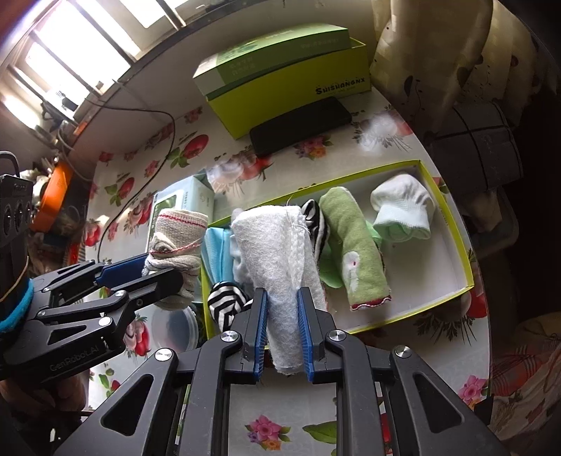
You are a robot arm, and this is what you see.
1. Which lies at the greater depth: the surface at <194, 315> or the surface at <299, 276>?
surface at <194, 315>
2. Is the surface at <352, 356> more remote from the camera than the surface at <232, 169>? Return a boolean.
False
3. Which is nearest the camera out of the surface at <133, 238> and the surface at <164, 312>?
surface at <164, 312>
